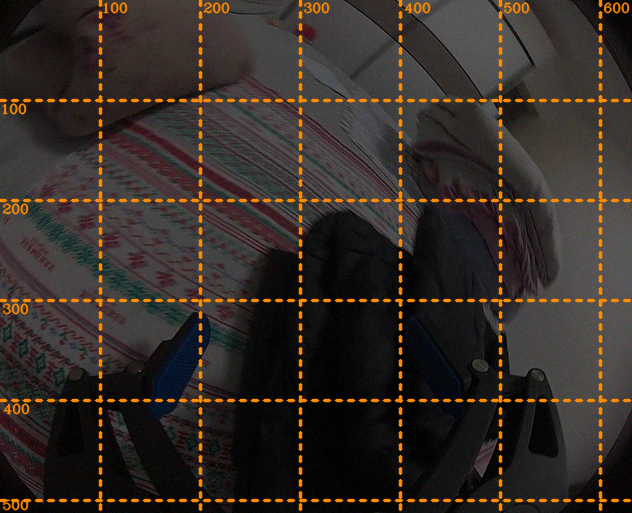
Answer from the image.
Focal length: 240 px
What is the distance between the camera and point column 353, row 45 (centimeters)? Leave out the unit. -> 132.9
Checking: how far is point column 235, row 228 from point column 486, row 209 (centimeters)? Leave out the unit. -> 70.5
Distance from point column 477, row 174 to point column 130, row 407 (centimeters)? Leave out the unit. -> 79.5
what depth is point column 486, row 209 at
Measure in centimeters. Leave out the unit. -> 57.3
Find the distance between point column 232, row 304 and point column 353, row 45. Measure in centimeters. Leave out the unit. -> 201.6
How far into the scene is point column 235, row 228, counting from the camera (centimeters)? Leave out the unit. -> 22.7
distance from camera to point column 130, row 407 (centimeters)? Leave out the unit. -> 4.3
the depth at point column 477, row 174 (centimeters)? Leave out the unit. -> 55.2
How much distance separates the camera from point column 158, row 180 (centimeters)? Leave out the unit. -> 18.6
